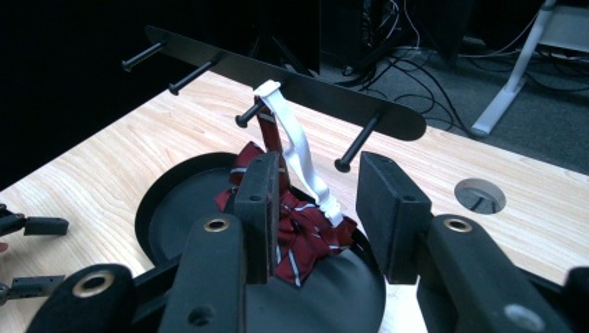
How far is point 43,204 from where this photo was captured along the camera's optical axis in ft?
1.36

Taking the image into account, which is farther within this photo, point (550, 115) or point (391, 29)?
point (391, 29)

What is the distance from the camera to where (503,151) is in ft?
1.20

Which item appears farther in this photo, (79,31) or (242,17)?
(242,17)

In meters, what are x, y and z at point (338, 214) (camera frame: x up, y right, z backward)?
(-0.037, 0.034, -0.230)

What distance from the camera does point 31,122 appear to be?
80.3cm

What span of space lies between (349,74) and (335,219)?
1586 millimetres

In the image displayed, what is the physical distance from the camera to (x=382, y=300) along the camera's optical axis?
9.83 inches

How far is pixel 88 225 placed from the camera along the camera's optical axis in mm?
379

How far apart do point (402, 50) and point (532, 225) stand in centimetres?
175.3

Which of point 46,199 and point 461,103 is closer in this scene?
point 46,199

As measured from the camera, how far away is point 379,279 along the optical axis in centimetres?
27.2

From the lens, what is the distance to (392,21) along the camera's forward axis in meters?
1.70

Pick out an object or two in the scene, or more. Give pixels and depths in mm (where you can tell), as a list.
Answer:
- black rack (347, 97): 169 mm
- bow tie (310, 240)

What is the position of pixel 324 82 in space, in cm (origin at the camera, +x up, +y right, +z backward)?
(4.8, 1.7, -17.2)

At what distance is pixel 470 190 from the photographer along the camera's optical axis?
350 mm

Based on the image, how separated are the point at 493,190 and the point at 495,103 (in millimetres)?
1250

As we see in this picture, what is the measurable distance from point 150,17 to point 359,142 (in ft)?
3.62
